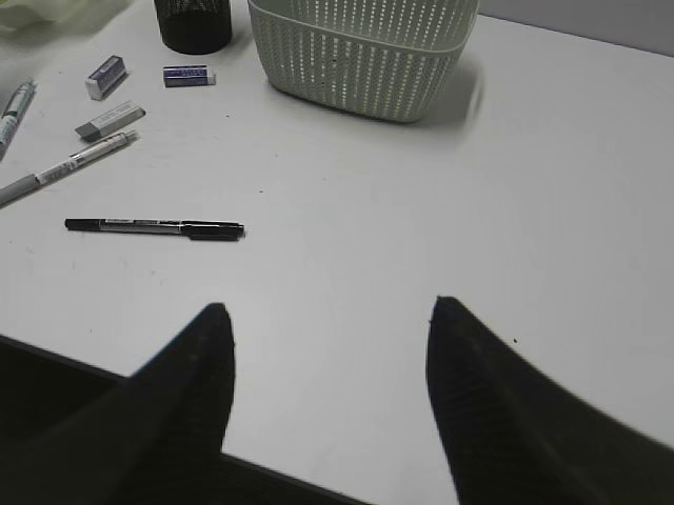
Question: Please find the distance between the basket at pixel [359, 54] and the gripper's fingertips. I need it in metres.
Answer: About 0.377 m straight-line.

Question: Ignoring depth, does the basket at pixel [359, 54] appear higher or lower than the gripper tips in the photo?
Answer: In the photo, the basket at pixel [359, 54] appears higher than the gripper tips.

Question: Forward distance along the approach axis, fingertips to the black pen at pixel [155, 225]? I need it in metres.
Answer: 0.277 m from the fingertips.

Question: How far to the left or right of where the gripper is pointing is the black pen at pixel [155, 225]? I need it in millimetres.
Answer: For the black pen at pixel [155, 225]: 136 mm to the left.

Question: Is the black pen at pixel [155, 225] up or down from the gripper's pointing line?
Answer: To aim directly at the black pen at pixel [155, 225], the end effector must shift, in its own frame, down.

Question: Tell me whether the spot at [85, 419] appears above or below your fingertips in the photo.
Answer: The spot at [85, 419] appears below the fingertips in the photo.

